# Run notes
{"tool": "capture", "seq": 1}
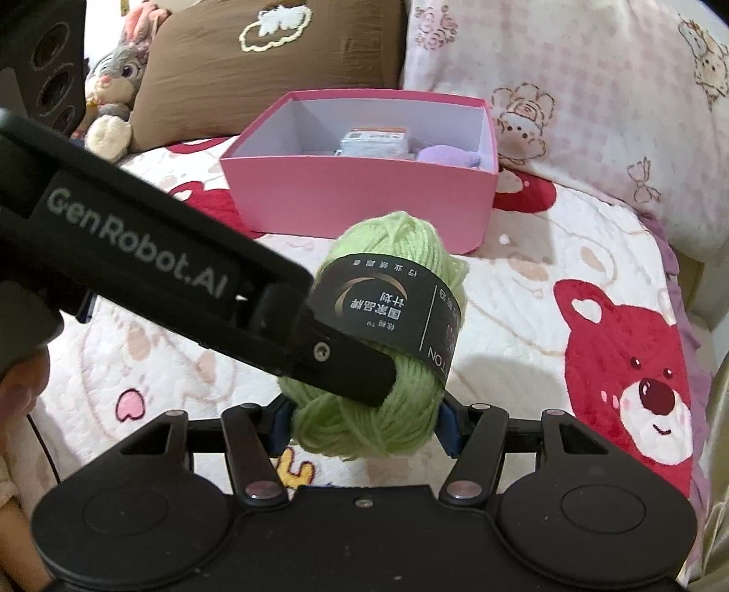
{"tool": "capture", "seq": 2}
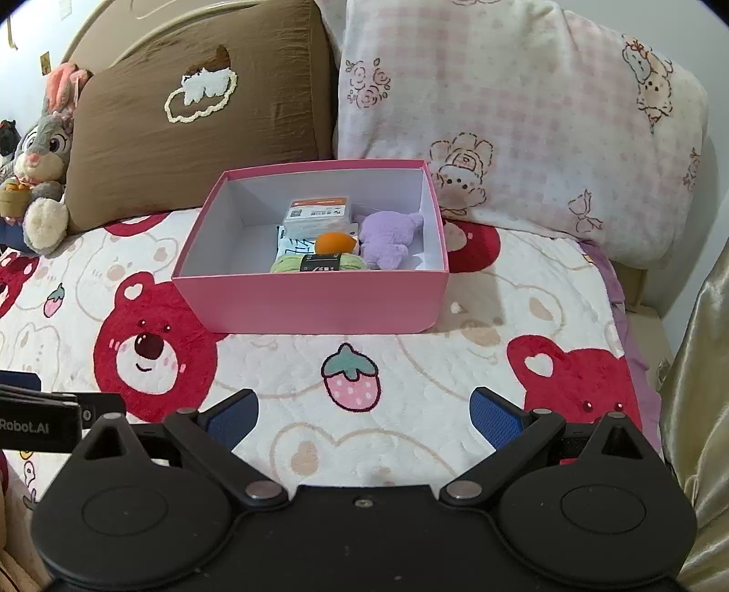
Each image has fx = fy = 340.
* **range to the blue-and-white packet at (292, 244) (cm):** 45
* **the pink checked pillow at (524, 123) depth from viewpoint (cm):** 37
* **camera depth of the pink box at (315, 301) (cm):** 34
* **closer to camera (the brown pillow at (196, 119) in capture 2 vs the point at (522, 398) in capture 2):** point at (522, 398) in capture 2
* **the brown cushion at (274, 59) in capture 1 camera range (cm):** 43
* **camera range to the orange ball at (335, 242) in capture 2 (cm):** 40
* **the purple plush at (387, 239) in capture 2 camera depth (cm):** 43
